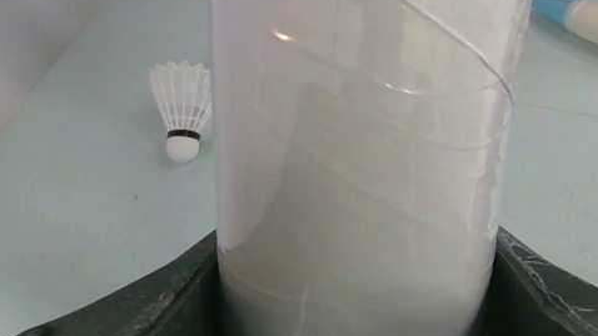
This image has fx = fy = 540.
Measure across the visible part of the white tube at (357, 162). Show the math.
Real span ≈ 4.9 cm
Edge pixels: (218, 162), (499, 162)
Apparent span = 499 - 218 = 281 px
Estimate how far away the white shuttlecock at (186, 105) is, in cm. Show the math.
Real span ≈ 7.5 cm
Edge pixels: (176, 63), (197, 151)
Apparent span = √((197 - 176)² + (151 - 63)²) = 90 px
Depth = focal length × real span / apparent span = 540 × 7.5 / 90 = 45.0 cm
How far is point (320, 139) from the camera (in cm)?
8.2
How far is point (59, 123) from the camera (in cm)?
55.5
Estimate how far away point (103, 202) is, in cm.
46.6
